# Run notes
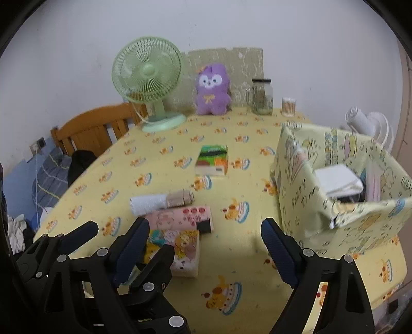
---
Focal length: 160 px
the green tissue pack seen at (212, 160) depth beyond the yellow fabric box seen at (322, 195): 18.8 cm
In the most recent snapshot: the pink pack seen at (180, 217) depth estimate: 20.0 cm
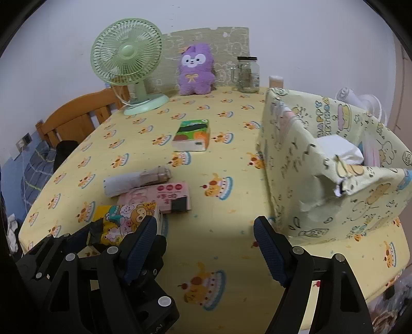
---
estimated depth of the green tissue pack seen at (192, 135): 24.3 cm
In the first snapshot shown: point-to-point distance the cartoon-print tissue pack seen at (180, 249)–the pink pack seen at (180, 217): 5.7 cm
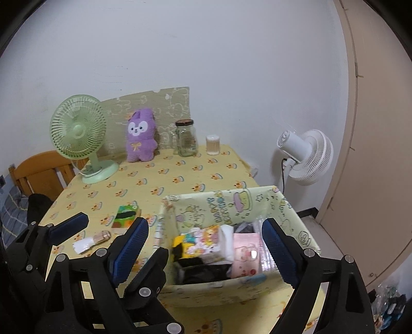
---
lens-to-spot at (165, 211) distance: 22.5 cm
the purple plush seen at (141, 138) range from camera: 58.0 cm
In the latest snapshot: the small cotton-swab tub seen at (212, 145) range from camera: 62.0 cm
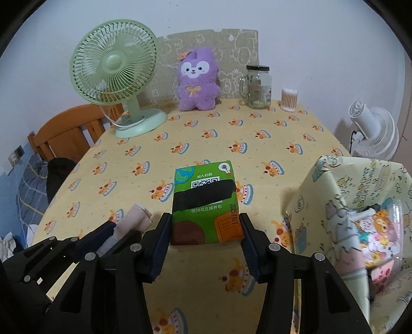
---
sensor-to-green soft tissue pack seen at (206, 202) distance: 11.5 cm
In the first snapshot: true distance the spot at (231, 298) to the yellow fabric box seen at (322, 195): 12.4 cm
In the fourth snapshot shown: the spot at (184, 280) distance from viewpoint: 14.0 cm
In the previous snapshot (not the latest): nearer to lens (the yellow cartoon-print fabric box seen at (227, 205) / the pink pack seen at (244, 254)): The pink pack
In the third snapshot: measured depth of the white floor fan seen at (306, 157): 61.8 cm
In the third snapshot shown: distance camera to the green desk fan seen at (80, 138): 37.2 cm
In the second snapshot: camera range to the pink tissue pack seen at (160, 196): 17.3 cm
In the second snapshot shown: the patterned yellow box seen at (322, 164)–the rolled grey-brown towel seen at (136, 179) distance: 19.4 cm
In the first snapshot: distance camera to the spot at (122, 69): 32.9 cm
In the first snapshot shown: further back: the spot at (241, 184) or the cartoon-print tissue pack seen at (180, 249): The spot at (241, 184)
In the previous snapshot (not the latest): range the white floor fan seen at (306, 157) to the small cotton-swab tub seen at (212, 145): 43.8 cm
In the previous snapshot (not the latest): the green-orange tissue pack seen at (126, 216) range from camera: 31.4 cm
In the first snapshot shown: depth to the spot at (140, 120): 70.7 cm
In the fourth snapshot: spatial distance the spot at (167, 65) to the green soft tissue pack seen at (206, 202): 56.1 cm
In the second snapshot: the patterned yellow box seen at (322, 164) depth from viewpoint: 6.3 cm
